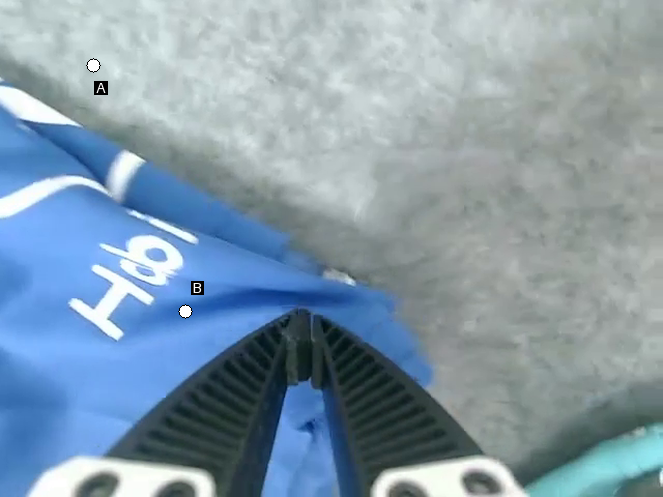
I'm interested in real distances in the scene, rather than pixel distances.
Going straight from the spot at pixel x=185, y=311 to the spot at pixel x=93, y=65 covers 7.8 centimetres.
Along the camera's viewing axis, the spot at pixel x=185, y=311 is 14.4 centimetres out.
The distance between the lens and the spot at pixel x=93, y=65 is 13.9 centimetres.
